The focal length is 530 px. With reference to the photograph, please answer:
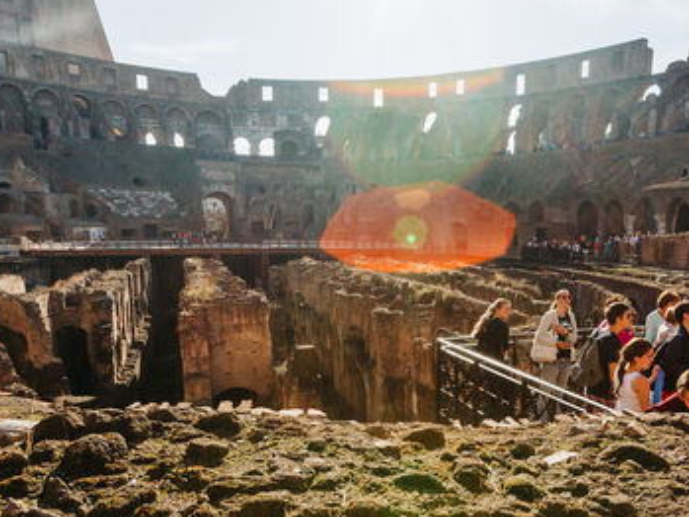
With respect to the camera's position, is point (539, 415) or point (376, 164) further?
point (376, 164)

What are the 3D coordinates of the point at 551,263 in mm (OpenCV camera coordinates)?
(10255, 238, 25025)

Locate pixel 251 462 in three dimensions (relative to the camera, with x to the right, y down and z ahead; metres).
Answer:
(-0.60, 1.38, 3.73)

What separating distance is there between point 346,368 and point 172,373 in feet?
23.5

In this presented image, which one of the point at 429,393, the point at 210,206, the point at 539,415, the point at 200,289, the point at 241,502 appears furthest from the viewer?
the point at 210,206

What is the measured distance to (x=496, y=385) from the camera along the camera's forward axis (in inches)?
236

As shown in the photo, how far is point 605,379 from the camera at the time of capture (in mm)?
4860

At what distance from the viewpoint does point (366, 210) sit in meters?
47.9

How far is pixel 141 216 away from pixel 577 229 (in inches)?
1228

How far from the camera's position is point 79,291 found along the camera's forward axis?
44.7ft

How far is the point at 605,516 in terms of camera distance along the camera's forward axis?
2813mm

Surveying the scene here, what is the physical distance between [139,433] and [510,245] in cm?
3670

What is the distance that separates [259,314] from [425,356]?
381 cm

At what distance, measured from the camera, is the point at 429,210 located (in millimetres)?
45311

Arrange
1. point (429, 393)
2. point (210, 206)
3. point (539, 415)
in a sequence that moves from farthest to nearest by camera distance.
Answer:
1. point (210, 206)
2. point (429, 393)
3. point (539, 415)

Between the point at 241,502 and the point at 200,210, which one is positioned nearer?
the point at 241,502

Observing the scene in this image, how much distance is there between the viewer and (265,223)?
4825cm

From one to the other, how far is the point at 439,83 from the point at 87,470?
183 ft

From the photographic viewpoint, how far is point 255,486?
132 inches

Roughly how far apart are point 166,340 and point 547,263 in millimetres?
17556

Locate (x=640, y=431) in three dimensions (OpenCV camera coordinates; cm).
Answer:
(213, 124, 357)

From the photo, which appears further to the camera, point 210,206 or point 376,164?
point 210,206

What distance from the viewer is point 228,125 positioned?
57.3 m
